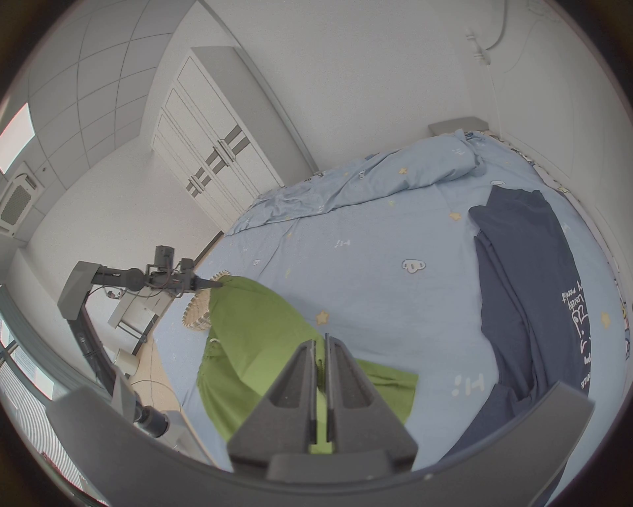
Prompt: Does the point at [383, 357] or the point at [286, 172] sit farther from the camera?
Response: the point at [286, 172]

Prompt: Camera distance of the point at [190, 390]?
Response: 1.2 ft

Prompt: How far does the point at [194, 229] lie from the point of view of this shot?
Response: 9.2 ft

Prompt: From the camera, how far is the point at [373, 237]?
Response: 1.6 ft

